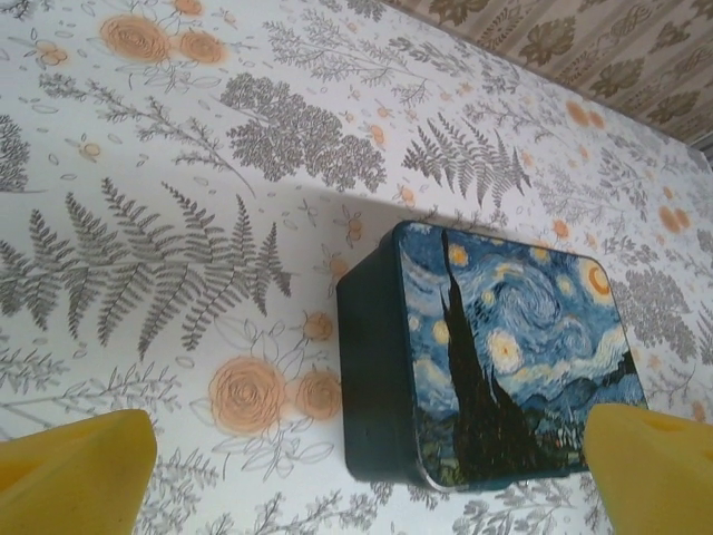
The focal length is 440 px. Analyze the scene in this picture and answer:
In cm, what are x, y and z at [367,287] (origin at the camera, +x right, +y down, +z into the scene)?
(0.4, 1.0, 23.8)

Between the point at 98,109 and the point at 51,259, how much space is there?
3.80 inches

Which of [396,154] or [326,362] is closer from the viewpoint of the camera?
[326,362]

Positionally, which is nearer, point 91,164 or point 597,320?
point 91,164

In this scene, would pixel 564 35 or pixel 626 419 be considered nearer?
pixel 626 419

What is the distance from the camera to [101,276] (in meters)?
0.216

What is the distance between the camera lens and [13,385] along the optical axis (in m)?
0.184

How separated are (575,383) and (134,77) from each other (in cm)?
32.0

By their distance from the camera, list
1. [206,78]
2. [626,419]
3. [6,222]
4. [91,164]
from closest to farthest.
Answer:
[626,419], [6,222], [91,164], [206,78]

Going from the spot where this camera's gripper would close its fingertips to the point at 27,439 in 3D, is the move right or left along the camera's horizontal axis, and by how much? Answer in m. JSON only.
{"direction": "left", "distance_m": 0.061}

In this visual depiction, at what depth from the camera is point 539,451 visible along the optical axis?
208 mm

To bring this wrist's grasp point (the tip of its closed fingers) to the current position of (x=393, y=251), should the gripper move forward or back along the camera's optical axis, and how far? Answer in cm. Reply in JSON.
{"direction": "forward", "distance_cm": 12.2}

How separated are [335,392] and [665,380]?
1.139ft

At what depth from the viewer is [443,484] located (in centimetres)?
17.8

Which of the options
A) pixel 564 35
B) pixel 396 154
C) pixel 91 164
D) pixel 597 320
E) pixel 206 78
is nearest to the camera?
pixel 91 164

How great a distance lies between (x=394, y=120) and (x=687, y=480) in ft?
1.131

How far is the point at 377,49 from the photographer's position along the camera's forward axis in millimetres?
399

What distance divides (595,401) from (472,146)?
10.06 inches

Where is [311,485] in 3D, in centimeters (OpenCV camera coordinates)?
(-2.6, 11.3, 22.5)

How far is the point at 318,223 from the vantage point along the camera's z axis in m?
0.292

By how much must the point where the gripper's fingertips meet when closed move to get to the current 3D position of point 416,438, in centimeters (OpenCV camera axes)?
(2.2, 3.7, 8.7)

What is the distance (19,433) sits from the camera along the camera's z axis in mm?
179

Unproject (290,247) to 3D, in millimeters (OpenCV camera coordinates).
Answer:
(-44, -13, 274)

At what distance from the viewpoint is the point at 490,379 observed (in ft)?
0.694

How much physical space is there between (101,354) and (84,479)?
0.151 m

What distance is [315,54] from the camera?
357 millimetres

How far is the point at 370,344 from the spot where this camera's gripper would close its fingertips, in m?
0.134
